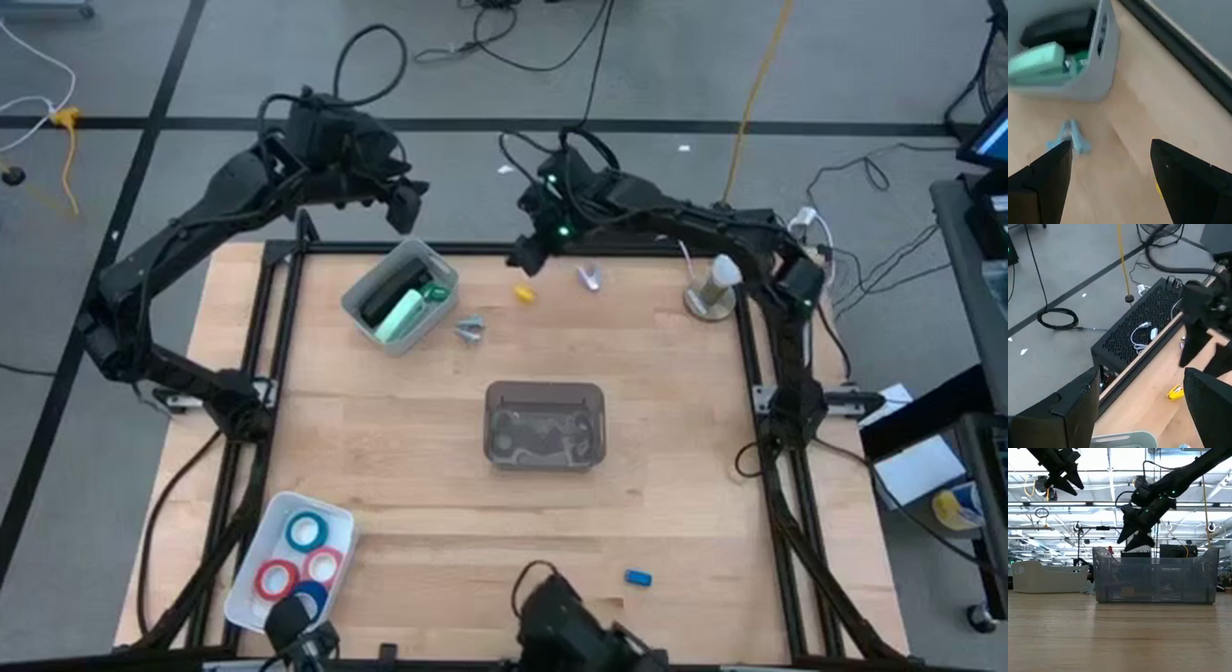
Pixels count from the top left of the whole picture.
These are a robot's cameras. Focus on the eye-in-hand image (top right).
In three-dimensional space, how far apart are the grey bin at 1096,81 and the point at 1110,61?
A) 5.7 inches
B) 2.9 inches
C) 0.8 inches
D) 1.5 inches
D) 1.5 inches
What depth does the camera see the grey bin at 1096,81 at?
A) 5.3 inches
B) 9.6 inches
B) 9.6 inches
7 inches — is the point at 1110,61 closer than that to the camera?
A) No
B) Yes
A) No
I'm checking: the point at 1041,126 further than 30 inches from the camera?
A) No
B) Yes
A) No
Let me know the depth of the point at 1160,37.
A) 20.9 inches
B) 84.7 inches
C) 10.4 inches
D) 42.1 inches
C) 10.4 inches
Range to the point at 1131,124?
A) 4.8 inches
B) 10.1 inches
B) 10.1 inches
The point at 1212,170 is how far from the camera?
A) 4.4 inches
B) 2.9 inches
B) 2.9 inches
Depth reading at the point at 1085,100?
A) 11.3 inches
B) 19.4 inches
A) 11.3 inches
